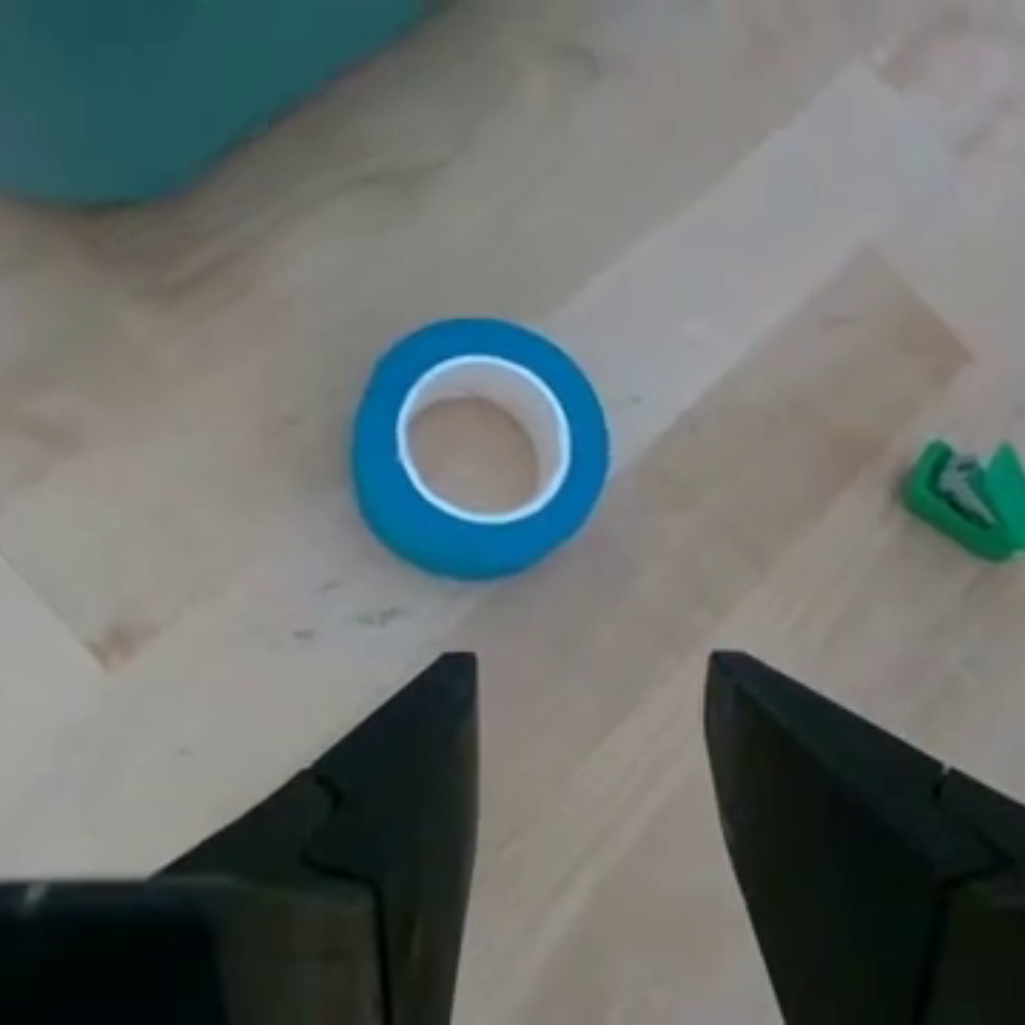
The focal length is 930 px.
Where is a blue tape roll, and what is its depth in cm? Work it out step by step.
Position in the image: (491, 360)
Opposite edges: (481, 320), (481, 579)
Size in pixels = 579 - 320 = 259 px
True size ~ 6.4 cm
Depth = focal length * true size / size in pixels = 930 * 6.4 / 259 = 23.0 cm
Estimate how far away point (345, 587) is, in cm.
23.1
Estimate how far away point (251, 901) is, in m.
0.038
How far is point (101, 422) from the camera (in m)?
0.227
